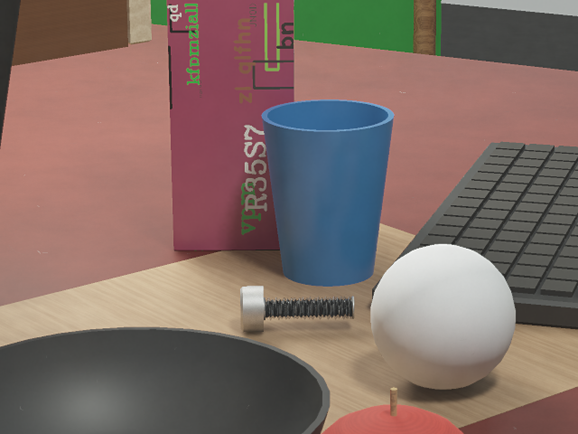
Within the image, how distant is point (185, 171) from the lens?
3.561 ft

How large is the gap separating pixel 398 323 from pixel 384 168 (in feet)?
0.589

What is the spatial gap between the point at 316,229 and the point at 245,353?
0.688 feet

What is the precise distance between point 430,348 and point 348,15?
1.545 m

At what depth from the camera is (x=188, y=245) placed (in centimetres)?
109.8

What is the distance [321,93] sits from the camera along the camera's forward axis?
57.75 inches

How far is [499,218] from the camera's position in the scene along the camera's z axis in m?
1.097

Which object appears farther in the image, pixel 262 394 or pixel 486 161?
pixel 486 161

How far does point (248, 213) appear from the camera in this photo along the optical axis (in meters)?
1.092

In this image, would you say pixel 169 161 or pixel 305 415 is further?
pixel 169 161

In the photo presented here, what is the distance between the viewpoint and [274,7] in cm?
105.8

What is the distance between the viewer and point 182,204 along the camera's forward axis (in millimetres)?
1091

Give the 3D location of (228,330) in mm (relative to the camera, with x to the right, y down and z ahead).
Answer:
(-30, 57, 975)

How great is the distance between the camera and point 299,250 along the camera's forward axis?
1036 mm

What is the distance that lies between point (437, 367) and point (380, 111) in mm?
221

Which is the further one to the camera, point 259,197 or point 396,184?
point 396,184

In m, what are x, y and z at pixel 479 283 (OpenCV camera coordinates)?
(0.085, 0.030, 0.868)

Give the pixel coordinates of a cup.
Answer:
[328,186]
